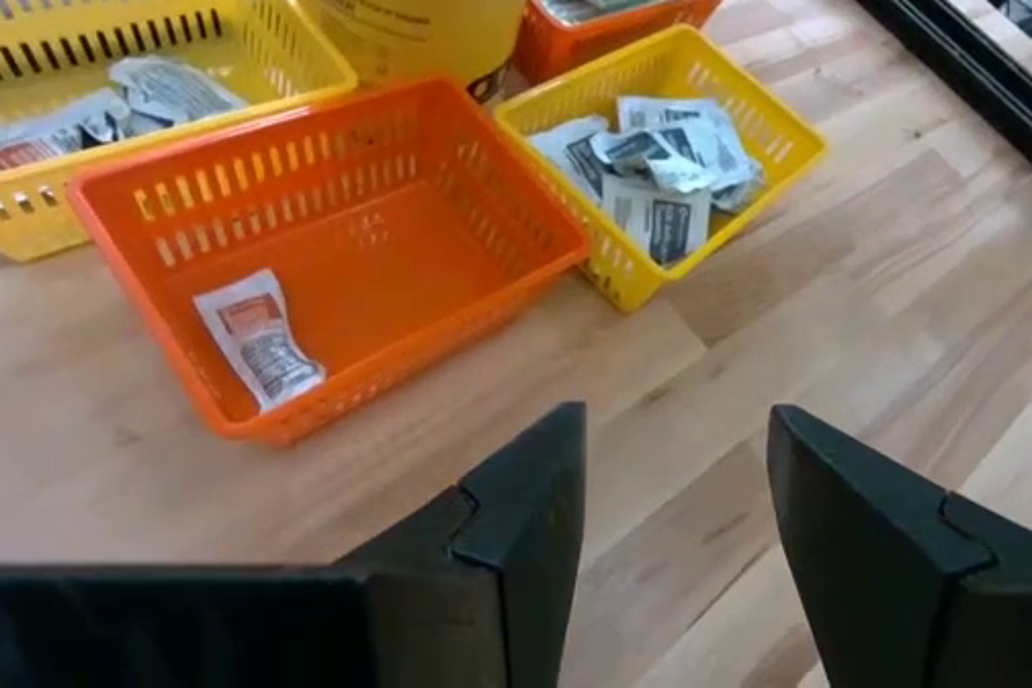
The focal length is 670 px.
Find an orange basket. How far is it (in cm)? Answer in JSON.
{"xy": [367, 193], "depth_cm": 31.6}
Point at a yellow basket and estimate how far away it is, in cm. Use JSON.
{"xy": [62, 11], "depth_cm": 28.4}
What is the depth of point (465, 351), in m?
0.298
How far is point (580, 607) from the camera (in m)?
0.257
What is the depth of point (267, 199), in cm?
27.9
